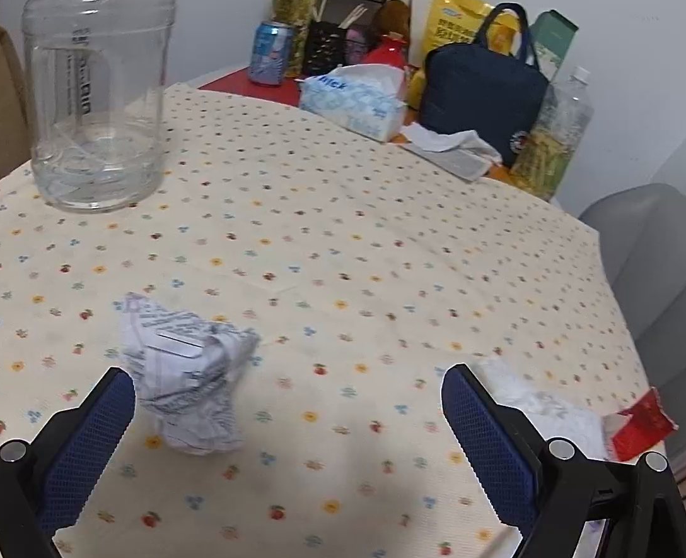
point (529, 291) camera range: 13.9 in.
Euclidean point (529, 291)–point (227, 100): 18.4 in.
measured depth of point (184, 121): 16.2 in.
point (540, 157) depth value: 21.6 in.
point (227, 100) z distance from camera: 19.8 in.
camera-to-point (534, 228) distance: 18.6 in.
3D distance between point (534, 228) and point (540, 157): 6.4 in.
